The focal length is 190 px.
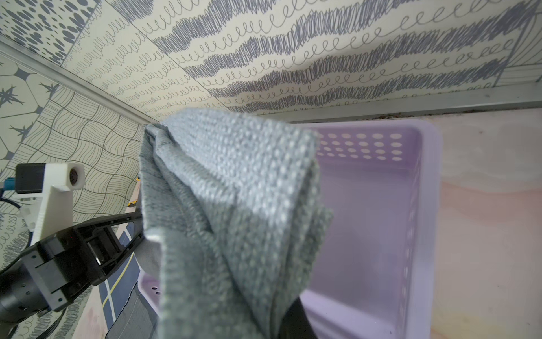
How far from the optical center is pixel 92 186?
0.562 m

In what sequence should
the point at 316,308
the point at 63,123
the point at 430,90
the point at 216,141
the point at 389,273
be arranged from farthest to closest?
the point at 63,123 → the point at 430,90 → the point at 316,308 → the point at 389,273 → the point at 216,141

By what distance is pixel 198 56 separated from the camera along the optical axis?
304mm

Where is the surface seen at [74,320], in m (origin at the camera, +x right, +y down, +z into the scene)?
(-0.553, 0.411, 0.542)

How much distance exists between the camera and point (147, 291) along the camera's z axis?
0.911 feet

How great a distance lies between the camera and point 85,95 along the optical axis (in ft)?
1.728

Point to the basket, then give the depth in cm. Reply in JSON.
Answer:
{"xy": [381, 220], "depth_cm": 21.4}

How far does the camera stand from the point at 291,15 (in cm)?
20.5

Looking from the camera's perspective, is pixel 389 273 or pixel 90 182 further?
pixel 90 182

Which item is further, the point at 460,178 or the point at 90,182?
the point at 90,182

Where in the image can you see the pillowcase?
(228, 205)

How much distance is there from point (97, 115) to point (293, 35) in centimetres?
63.0

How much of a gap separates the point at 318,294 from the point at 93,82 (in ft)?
2.283

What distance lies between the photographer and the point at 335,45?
221 millimetres

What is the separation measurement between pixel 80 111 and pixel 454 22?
2.570 feet

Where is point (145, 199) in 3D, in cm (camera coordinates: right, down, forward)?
(-5.3, 1.3, 8.2)

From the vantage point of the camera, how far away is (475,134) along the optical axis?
200 millimetres

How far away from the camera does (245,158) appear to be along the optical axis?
2.52 inches

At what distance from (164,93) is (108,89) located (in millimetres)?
210
